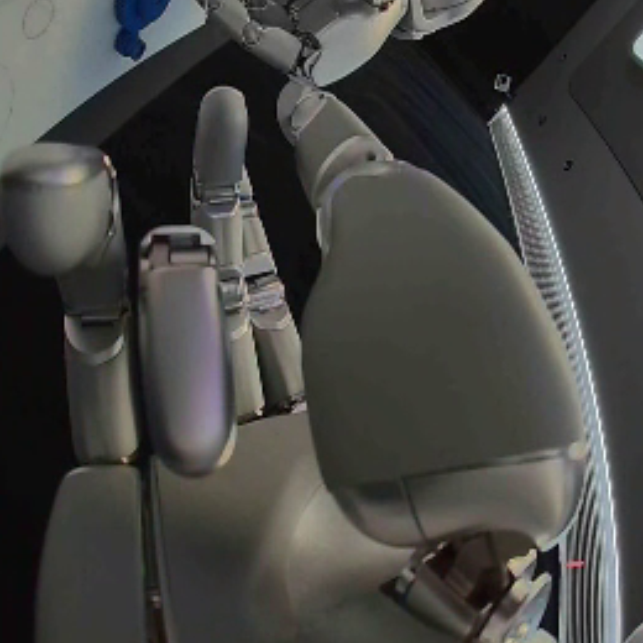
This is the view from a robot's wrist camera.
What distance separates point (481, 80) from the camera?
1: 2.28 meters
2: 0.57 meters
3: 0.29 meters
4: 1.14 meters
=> 1
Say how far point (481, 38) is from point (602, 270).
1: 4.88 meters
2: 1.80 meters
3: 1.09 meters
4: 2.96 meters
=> 2
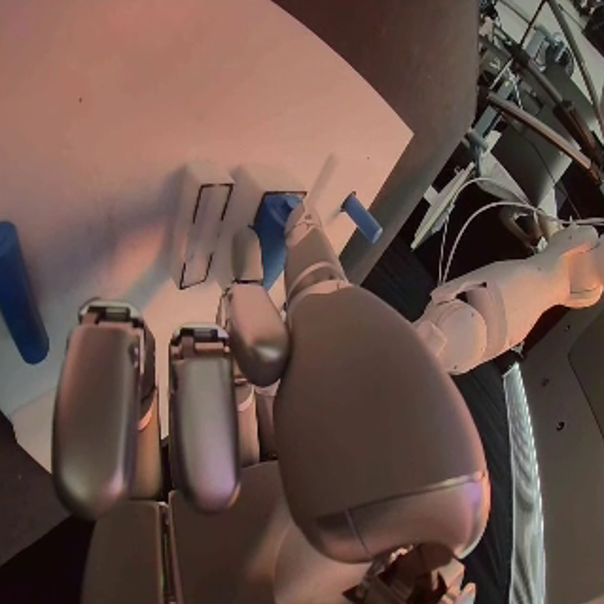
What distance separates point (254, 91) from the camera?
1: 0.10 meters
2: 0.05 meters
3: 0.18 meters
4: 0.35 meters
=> 1
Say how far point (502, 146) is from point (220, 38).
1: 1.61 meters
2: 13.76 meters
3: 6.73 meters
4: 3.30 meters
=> 1
